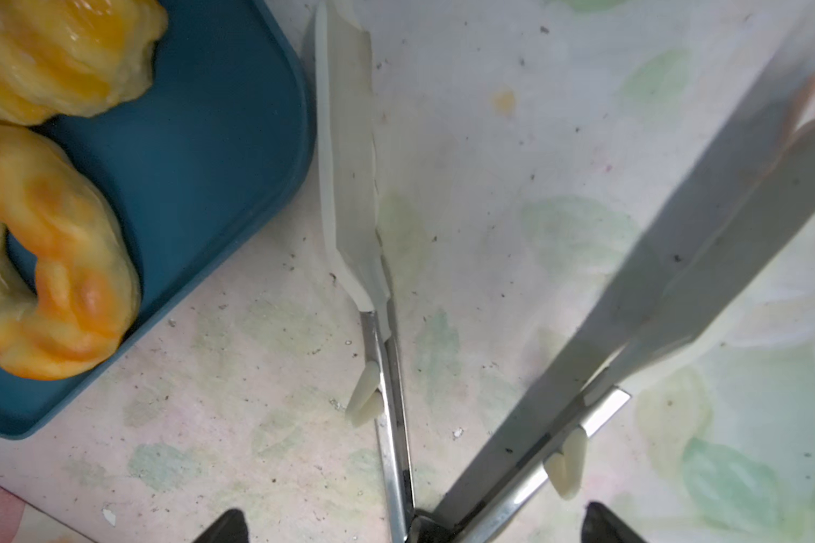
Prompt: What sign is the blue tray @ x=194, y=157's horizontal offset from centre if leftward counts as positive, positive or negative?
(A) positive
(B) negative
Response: (A) positive

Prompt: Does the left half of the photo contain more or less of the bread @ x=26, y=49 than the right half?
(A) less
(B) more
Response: (B) more

